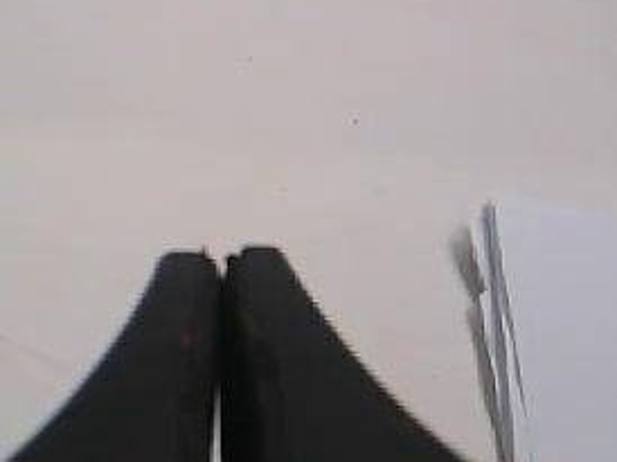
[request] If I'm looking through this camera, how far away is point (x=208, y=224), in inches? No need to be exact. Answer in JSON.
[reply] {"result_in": 18}
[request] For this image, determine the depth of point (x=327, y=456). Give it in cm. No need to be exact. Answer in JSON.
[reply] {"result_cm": 8}
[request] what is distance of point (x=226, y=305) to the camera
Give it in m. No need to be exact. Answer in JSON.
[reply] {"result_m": 0.10}
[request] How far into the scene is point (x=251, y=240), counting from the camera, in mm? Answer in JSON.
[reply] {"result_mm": 451}
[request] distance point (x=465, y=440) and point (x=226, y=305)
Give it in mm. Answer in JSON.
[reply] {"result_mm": 298}
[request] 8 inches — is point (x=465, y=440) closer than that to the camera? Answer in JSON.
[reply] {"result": false}
